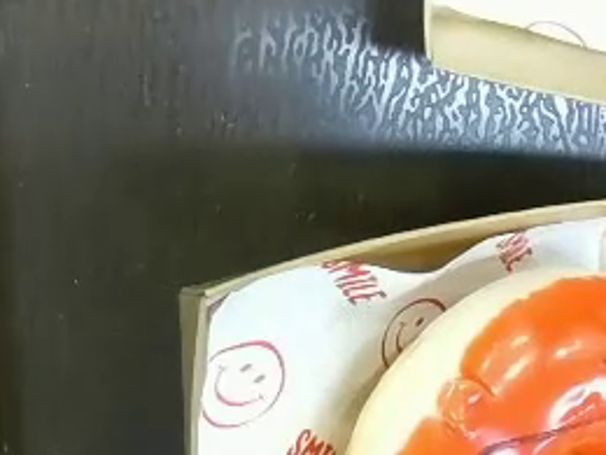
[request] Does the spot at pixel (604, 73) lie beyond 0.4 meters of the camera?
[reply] no
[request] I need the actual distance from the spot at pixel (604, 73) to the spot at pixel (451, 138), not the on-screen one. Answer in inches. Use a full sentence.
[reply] The real-world distance between the spot at pixel (604, 73) and the spot at pixel (451, 138) is approximately 1.6 inches.
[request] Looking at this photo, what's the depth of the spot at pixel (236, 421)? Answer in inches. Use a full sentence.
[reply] From the lens, the spot at pixel (236, 421) is about 6.0 inches away.
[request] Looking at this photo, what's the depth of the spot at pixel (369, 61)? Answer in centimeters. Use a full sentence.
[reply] The range from the camera to the spot at pixel (369, 61) is 18.9 centimeters.
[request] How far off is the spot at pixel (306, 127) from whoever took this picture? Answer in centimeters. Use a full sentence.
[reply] Along the camera's viewing axis, the spot at pixel (306, 127) is 19.1 centimeters out.
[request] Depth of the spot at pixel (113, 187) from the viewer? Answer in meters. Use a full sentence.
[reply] Measured from the camera, the spot at pixel (113, 187) is 0.191 meters away.
